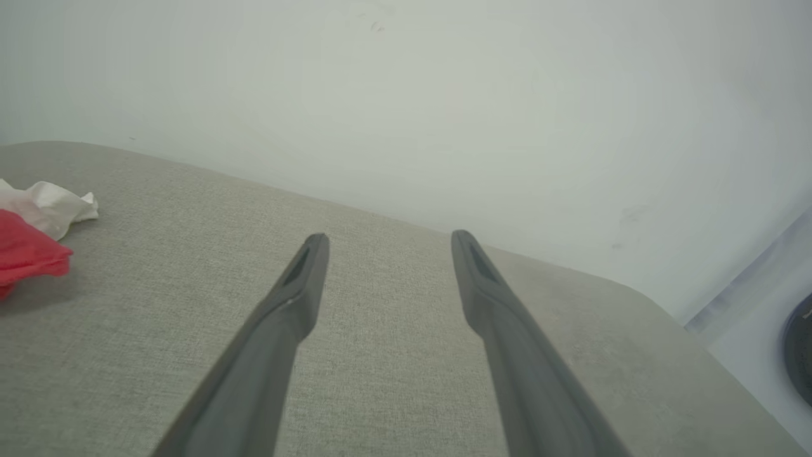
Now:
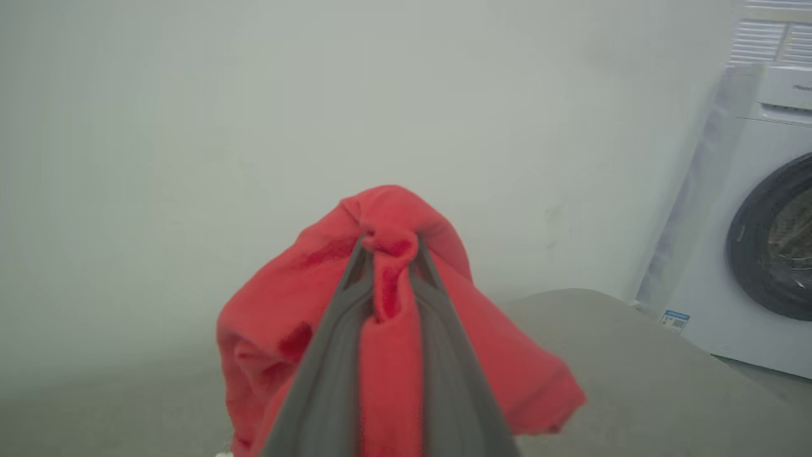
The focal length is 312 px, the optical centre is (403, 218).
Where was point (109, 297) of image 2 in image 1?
[226, 121]
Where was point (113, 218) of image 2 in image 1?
[255, 51]
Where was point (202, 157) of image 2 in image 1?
[343, 23]
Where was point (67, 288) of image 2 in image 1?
[196, 100]
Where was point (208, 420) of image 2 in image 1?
[303, 218]
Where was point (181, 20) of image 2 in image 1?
out of view
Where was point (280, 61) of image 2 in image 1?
out of view
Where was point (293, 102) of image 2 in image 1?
[434, 0]
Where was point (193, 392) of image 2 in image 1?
[291, 200]
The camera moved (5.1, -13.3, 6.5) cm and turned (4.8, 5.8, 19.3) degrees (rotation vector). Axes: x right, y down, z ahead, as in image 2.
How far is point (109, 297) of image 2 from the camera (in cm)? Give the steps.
Same point in image 1: (226, 121)
Lens distortion: too large to triangulate
Estimated depth: about 47.6 cm
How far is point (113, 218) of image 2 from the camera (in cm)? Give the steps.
Same point in image 1: (255, 51)
Lens distortion: too large to triangulate
Estimated depth: about 44.3 cm
